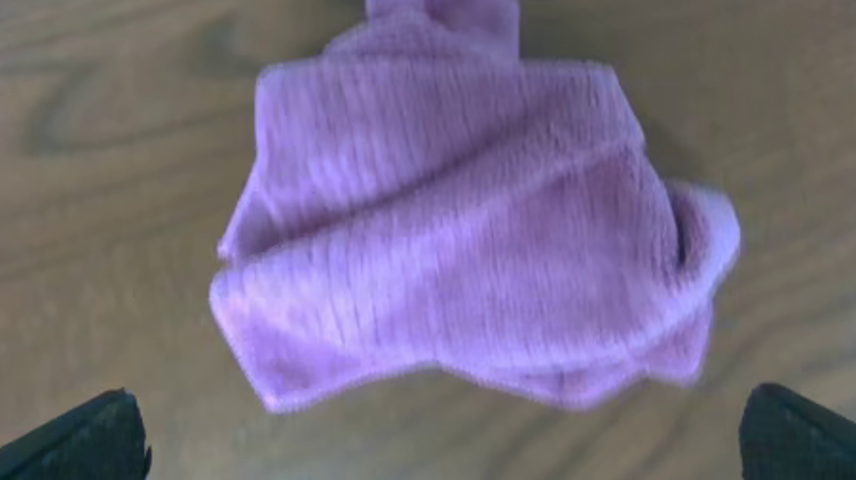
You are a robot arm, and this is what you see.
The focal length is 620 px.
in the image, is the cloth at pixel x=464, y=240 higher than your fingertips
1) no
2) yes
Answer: 2) yes
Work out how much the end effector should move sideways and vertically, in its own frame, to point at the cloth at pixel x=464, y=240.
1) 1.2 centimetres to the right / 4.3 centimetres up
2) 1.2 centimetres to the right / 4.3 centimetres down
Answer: 2) 1.2 centimetres to the right / 4.3 centimetres down
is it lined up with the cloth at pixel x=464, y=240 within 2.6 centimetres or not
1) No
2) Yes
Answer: 1) No
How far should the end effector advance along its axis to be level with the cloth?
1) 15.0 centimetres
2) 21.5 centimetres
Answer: 1) 15.0 centimetres
